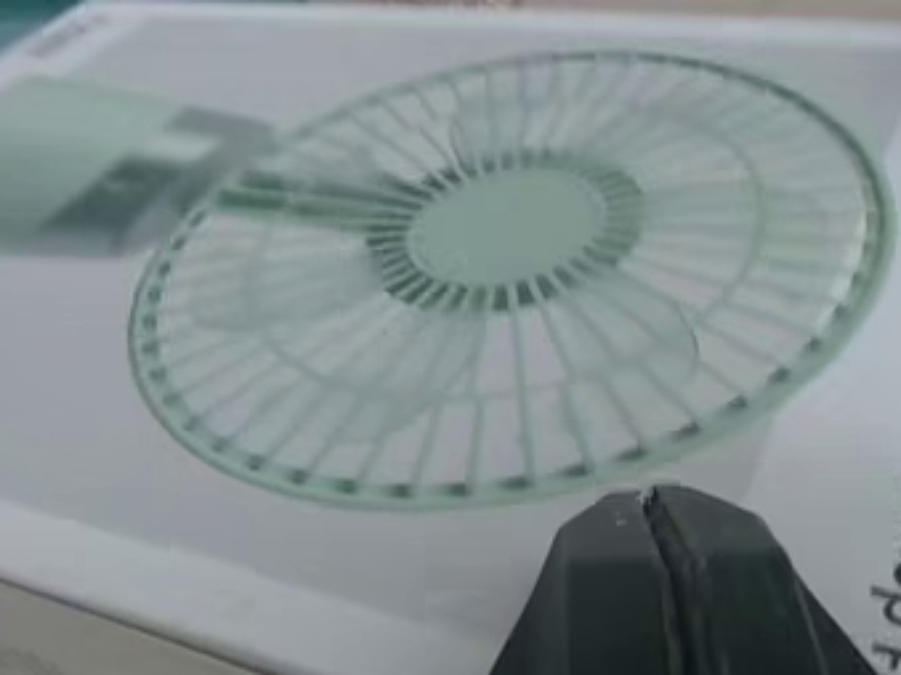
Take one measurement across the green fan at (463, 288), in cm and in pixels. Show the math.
Physical size ≈ 10.7 cm
Edges: (135, 355), (885, 204)
Apparent size = √((885 − 135)² + (355 − 204)²) = 765 px
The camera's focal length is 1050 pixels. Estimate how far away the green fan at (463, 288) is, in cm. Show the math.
Distance = focal length × physical size ÷ apparent size = 1050 × 10.7 ÷ 765 = 14.7 cm
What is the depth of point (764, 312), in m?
0.133
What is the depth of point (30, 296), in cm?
16.0
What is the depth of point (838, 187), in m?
0.151
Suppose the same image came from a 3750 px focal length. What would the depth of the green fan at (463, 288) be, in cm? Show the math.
Distance = focal length × physical size ÷ apparent size = 3750 × 10.7 ÷ 765 = 52.5 cm
